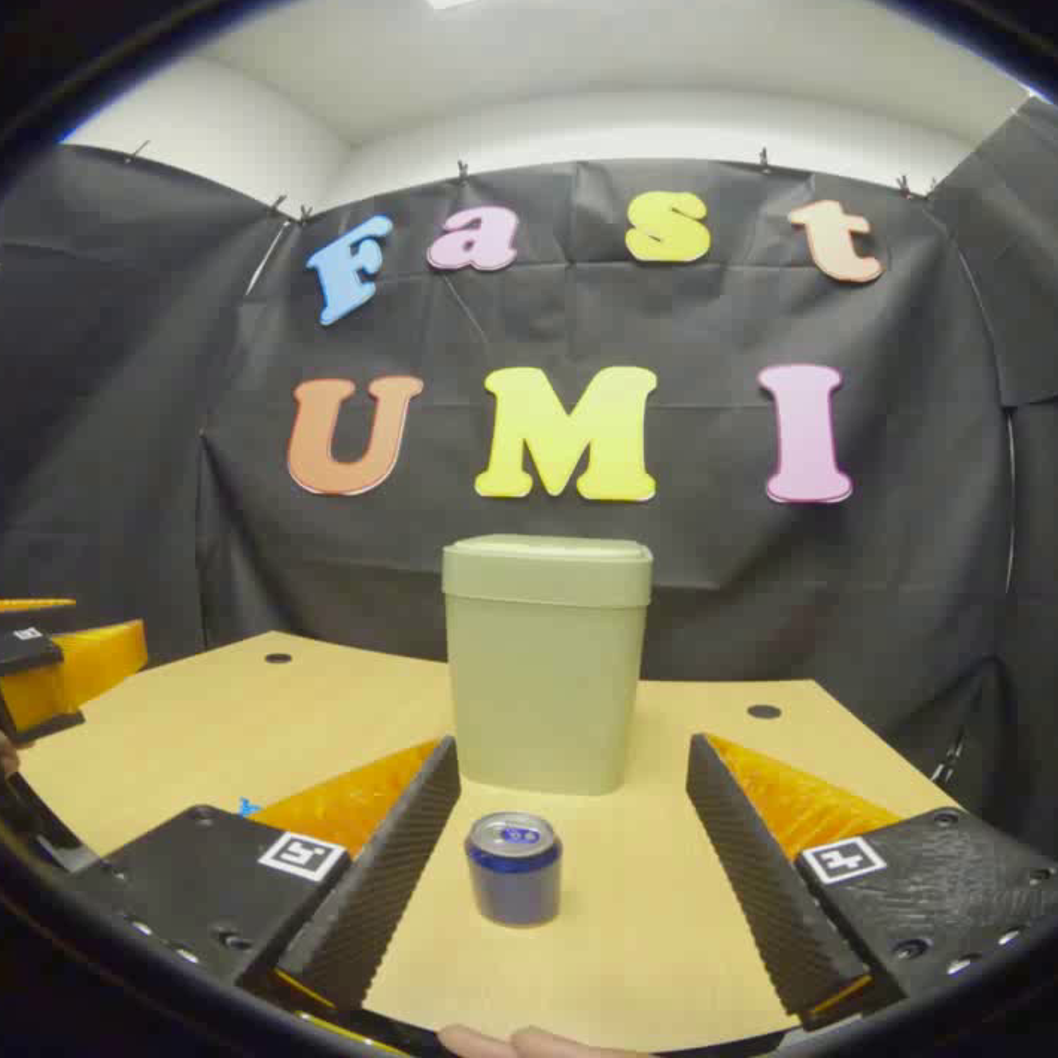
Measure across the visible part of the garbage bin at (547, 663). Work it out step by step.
True size ≈ 18.7 cm
Edge pixels: (447, 660), (639, 669)
Size in the image = sqrt((639 - 447)^2 + (669 - 660)^2) = 192 px
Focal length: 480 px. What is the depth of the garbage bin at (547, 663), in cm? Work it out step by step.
Distance from the camera = focal length * true size / size in the image = 480 * 18.7 / 192 = 46.8 cm
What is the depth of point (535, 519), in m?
0.919
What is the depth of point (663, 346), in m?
0.885
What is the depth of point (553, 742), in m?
0.445
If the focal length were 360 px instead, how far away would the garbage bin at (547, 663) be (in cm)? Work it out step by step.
Distance from the camera = focal length * true size / size in the image = 360 * 18.7 / 192 = 35.1 cm
